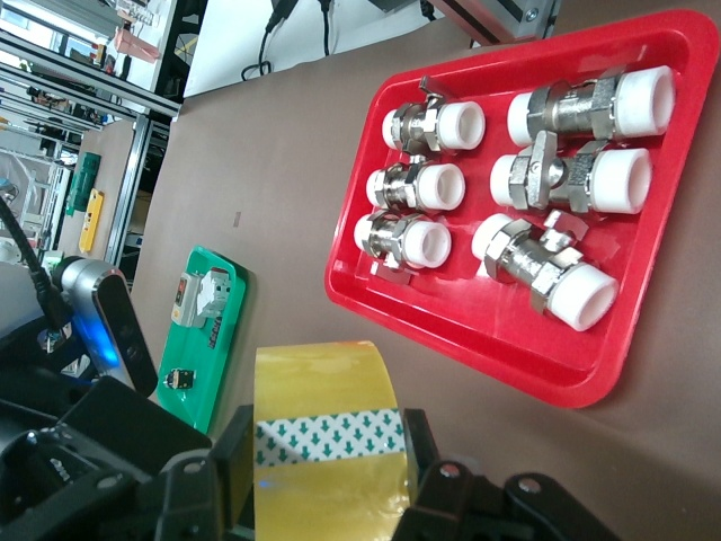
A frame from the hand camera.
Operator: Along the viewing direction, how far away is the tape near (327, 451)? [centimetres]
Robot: 13.5 cm
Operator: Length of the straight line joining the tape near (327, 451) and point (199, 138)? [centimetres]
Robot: 113.5 cm
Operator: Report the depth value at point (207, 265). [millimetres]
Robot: 861 mm
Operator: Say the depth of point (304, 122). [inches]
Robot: 27.2 in
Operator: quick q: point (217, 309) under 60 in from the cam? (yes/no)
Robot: yes
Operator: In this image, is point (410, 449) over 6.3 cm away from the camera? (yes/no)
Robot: yes
